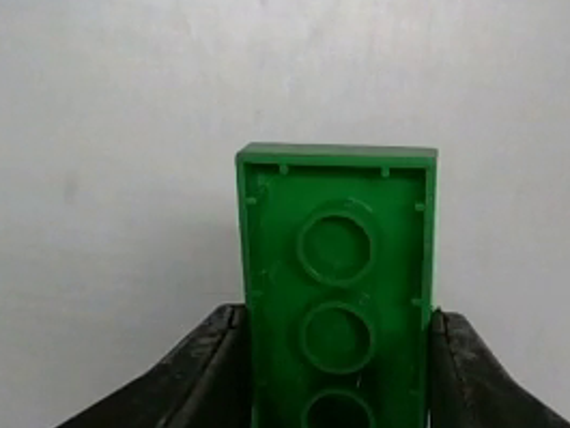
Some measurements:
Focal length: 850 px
**Question:** Is it the case that the spot at (364, 153) lies farther from the camera than the spot at (439, 160)? Format: JSON
**Answer:** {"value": false}

**Question:** i need the depth for the spot at (13, 319)
Measure in centimetres. A rough figure will do. Format: JSON
**Answer:** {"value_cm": 25}

**Question:** Need depth of the spot at (302, 246) from the camera. Measure in centimetres. A rough figure will do. Format: JSON
**Answer:** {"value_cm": 14}

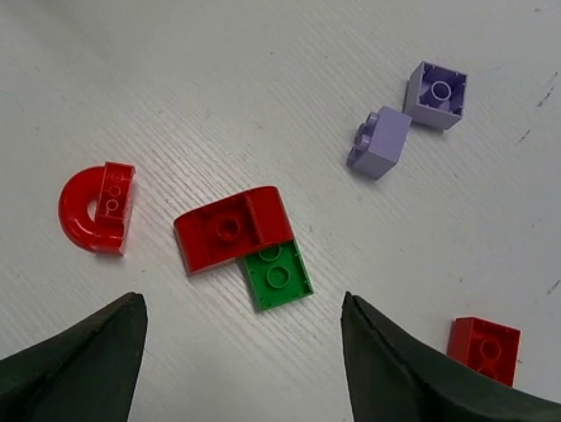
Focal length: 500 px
**Question:** Is it the case that the spot at (353, 304) lies farther from the camera than the spot at (535, 364)? Format: JSON
**Answer:** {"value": false}

**Question:** i need the depth for the spot at (28, 256)
Measure in centimetres. A rough figure will do. Format: JSON
**Answer:** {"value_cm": 27}

**Question:** Need depth of the spot at (512, 171) from the camera. Measure in centimetres. A rough figure will do. Format: JSON
**Answer:** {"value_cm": 34}

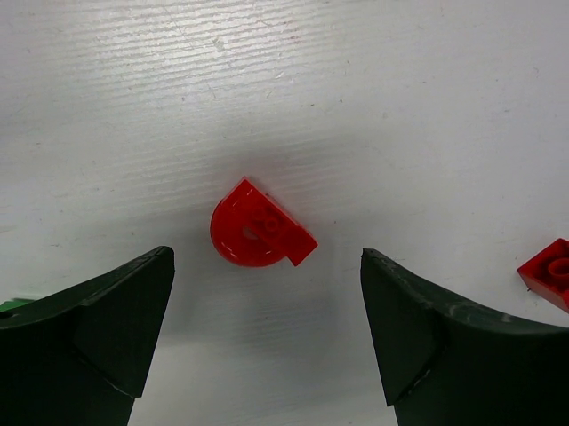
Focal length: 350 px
**Question:** i need the depth for the spot at (153, 310)
Measure in centimetres. A rough figure will do. Format: JSON
**Answer:** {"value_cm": 13}

**Question:** Need depth of the spot at (77, 140) from the camera. Measure in centimetres. A rough figure will do. Format: JSON
**Answer:** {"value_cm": 16}

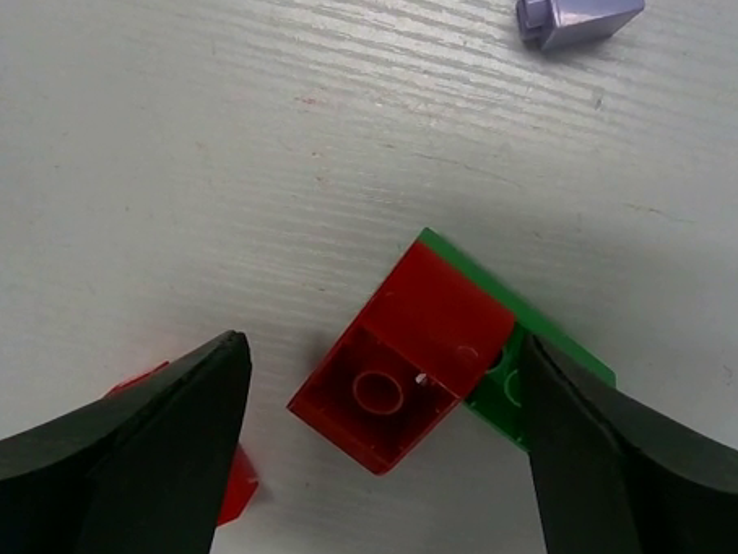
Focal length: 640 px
**Question:** i need the depth for the spot at (256, 364)
Measure in centimetres. A rough figure will do. Format: JSON
**Answer:** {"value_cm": 19}

**Question:** Need depth of the spot at (717, 182) from the camera. Measure in centimetres. A rough figure will do. Format: JSON
**Answer:** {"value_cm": 16}

